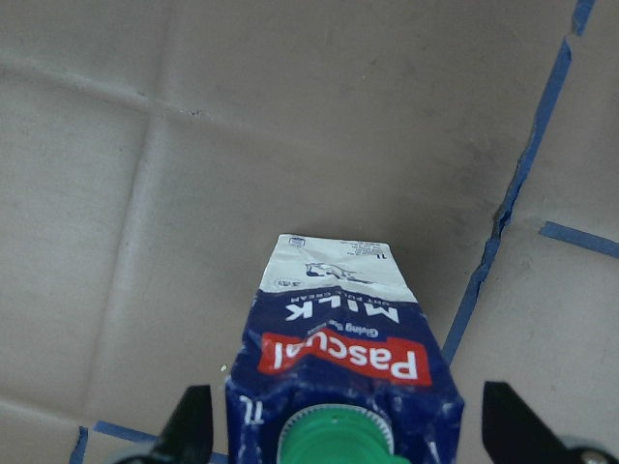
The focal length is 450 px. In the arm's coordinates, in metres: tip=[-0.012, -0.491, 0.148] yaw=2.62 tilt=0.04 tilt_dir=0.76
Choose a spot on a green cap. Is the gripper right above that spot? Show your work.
Green cap: at (334, 435)
Spot straight below the gripper: (331, 283)
Offset right in the image ~ -0.005 m
Offset up in the image ~ 0.010 m (measured in the arm's xy plane; from this camera angle, the point appears below the landing spot)
Image right, in the arm's axes = (cos(yaw), sin(yaw)) = (cos(2.62), sin(2.62)) = (-0.867, 0.498)
Image up, in the arm's axes = (-sin(yaw), cos(yaw)) = (-0.498, -0.867)
Move = offset right * image right + offset up * image up = -0.005 * (-0.867, 0.498) + 0.010 * (-0.498, -0.867) = (-0.001, -0.011) m
Goal = tip + move = (-0.012, -0.491) + (-0.001, -0.011) = (-0.013, -0.502) m
Distance to move = sqrt((-0.001)**2 + (-0.011)**2) = 0.011 m
Lined up (within 0.02 m)? 0.011 < 0.02, so yes
